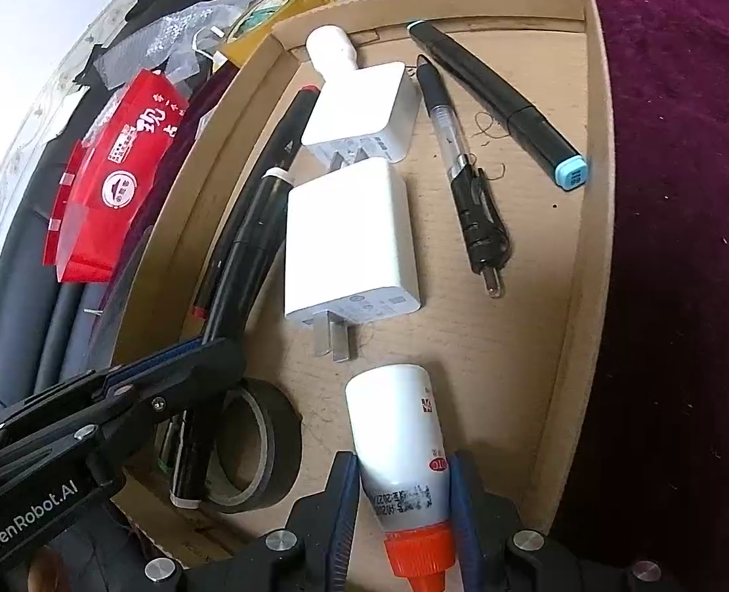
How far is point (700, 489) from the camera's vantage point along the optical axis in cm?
8.1

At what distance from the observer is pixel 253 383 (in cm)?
16.1

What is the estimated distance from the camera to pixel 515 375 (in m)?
0.125

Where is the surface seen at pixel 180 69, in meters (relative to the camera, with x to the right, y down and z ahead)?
(-0.489, -0.614, 0.865)

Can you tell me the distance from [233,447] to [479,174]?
0.158 metres

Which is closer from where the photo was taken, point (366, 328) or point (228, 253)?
point (366, 328)

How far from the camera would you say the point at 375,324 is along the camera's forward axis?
0.154 metres

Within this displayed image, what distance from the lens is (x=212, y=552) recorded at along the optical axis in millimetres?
130

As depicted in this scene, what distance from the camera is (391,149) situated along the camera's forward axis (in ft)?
0.557

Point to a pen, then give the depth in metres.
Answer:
(461, 169), 0.150 metres

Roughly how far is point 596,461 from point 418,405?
0.202 ft

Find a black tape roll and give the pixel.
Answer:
(264, 445)

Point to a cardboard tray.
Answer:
(579,287)

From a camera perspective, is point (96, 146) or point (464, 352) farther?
point (96, 146)

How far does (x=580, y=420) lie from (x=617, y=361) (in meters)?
0.046

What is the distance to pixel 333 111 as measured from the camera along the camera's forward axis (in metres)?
0.177

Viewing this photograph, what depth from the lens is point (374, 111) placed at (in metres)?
0.164

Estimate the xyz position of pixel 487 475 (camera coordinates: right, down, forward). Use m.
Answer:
(0.040, 0.058, 0.118)

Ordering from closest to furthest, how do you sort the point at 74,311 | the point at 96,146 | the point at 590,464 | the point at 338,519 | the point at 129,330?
1. the point at 338,519
2. the point at 590,464
3. the point at 129,330
4. the point at 96,146
5. the point at 74,311

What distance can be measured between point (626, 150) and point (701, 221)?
43 mm

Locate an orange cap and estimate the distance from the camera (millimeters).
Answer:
[420, 552], 93 millimeters
